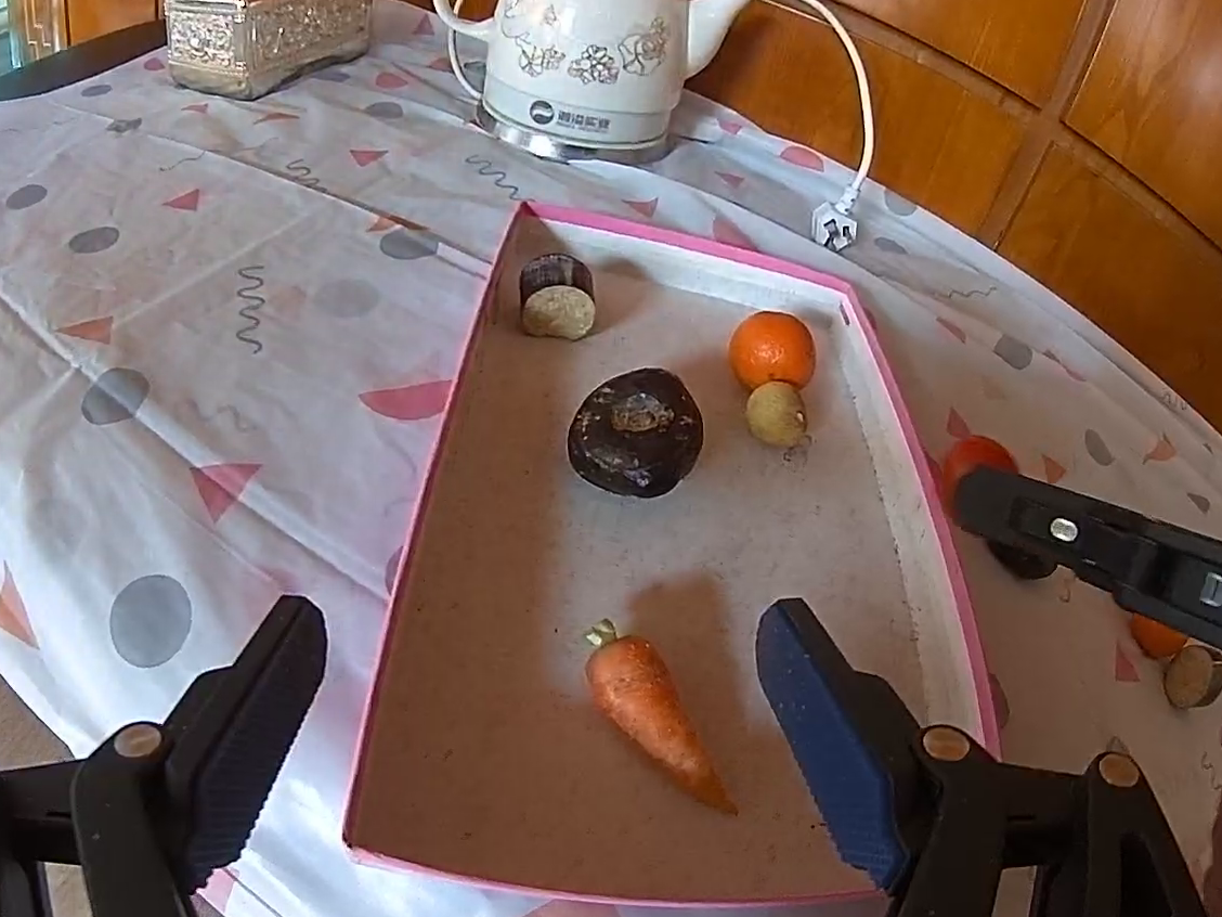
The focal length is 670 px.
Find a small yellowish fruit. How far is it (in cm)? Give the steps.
Pixel: (776, 412)
Endpoints: (767, 382), (783, 449)
Apparent size = √((783 − 767)² + (449 − 382)²) = 69 px
Actual size ≈ 2.8 cm
Distance from the camera = focal length × actual size ÷ apparent size = 670 × 2.8 ÷ 69 = 27.2 cm
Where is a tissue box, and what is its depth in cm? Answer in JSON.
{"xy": [270, 25], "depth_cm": 44.0}
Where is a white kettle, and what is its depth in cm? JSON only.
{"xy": [595, 43], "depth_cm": 38.9}
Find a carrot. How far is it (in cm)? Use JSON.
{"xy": [654, 710], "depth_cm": 16.5}
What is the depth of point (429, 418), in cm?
25.3
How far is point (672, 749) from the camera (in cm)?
16.2
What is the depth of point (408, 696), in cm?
17.4
